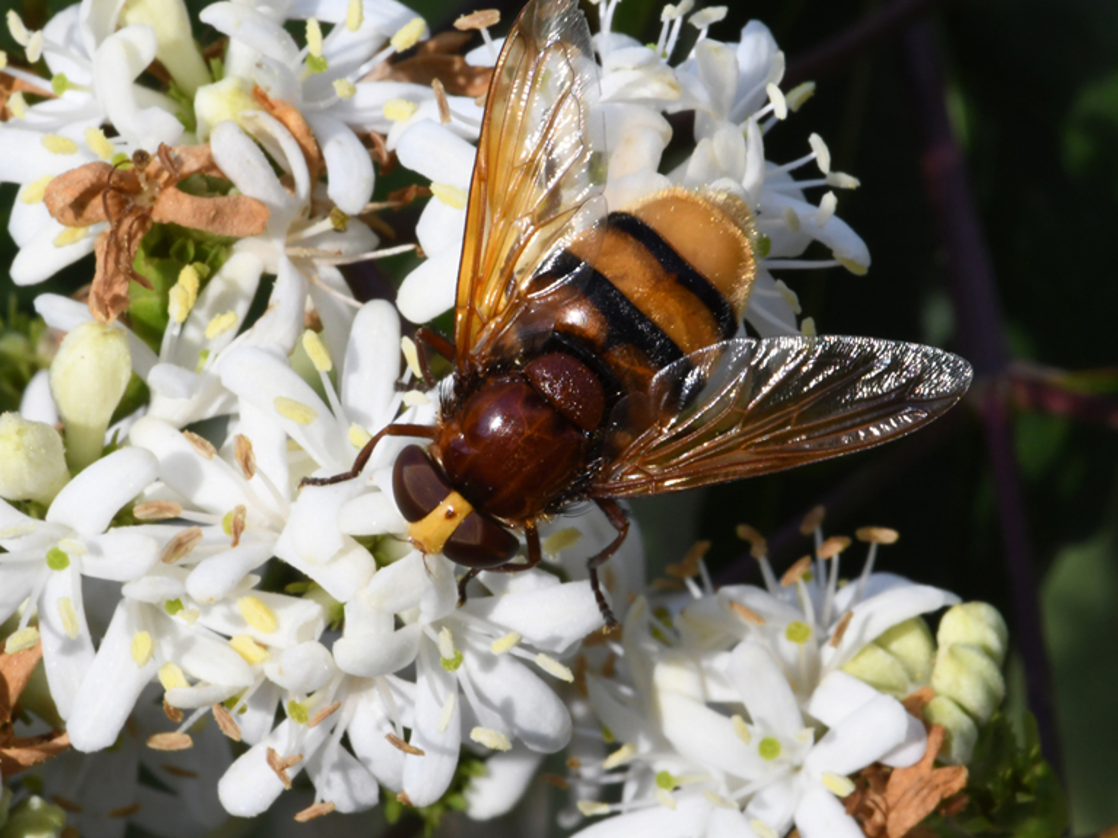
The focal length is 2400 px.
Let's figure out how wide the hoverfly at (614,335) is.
Looks like 1.9 cm.
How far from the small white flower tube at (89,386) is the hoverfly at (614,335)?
Looks like 2.1 cm.
